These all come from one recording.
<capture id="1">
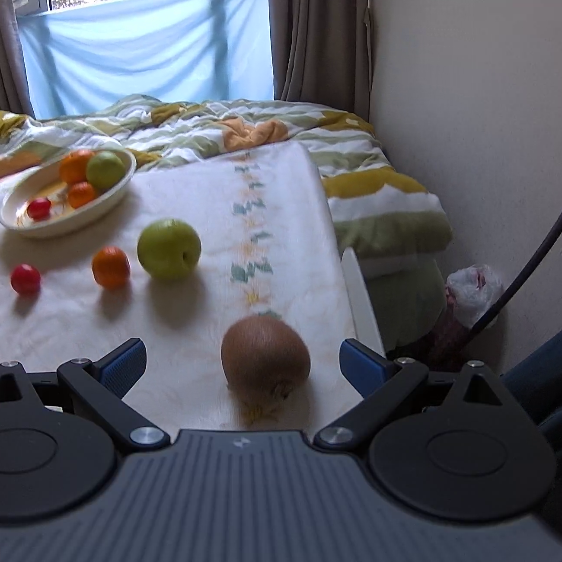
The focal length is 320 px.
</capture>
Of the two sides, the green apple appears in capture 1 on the left.
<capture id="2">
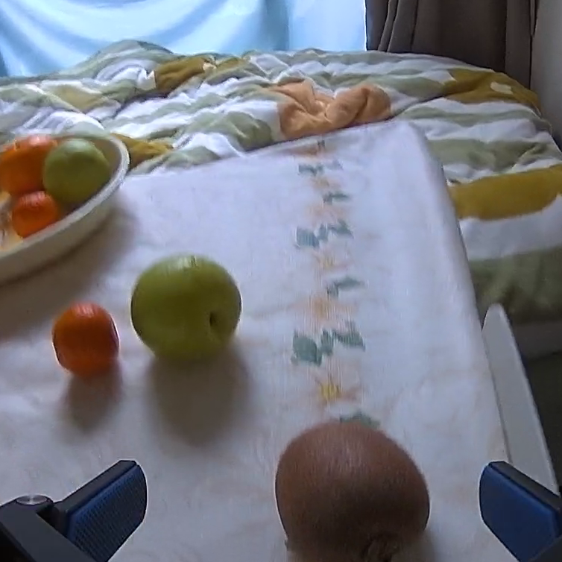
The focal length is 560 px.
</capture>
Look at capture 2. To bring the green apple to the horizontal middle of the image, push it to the right.
